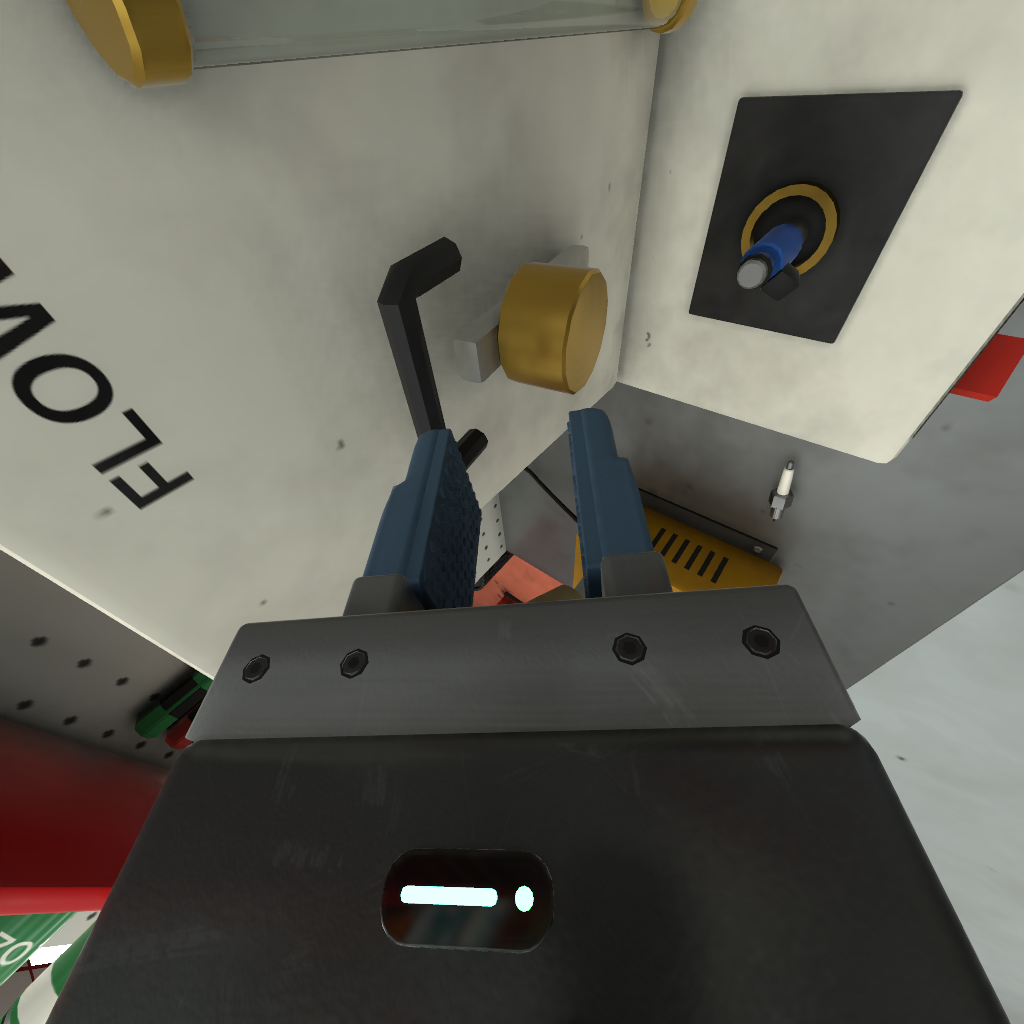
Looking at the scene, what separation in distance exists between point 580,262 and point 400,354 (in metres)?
0.146

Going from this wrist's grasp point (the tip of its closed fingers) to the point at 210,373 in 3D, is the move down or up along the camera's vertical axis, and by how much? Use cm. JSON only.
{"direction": "up", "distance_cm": 3.1}

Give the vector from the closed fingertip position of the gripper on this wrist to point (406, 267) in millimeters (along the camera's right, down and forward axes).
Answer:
(-35, -61, -3)

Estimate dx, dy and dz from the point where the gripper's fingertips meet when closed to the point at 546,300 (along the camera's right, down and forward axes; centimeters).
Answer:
(1.1, -7.0, 3.4)

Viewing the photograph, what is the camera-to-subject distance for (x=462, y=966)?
0.042 metres

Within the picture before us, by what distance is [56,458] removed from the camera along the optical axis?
115 mm

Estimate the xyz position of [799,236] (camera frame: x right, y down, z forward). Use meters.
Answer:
(0.161, -0.155, 0.233)

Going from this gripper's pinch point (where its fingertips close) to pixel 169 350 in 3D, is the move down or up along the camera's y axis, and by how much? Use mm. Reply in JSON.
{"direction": "up", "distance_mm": 34}

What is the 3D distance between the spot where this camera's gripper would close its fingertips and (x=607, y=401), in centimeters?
48.7

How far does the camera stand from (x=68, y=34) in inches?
3.48

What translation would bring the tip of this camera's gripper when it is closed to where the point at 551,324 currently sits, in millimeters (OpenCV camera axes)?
(13, -61, 34)

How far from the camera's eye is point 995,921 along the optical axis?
2.228 meters

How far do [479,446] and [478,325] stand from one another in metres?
0.053

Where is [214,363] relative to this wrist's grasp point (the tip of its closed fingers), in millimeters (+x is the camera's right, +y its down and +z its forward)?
(-99, -34, 4)

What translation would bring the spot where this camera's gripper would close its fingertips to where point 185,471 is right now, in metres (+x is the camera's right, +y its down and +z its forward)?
(-0.113, 0.000, 0.011)

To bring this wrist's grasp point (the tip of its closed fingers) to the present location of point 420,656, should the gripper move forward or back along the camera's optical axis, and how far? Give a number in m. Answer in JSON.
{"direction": "back", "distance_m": 0.065}

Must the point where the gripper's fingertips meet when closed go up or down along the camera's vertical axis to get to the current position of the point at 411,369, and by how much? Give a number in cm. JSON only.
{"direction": "up", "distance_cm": 3.5}

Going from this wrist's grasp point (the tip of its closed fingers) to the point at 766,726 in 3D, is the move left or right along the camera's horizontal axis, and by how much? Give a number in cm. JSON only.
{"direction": "right", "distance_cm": 2.9}

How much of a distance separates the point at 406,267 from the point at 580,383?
95mm

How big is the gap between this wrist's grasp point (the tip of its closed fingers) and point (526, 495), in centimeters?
72.7
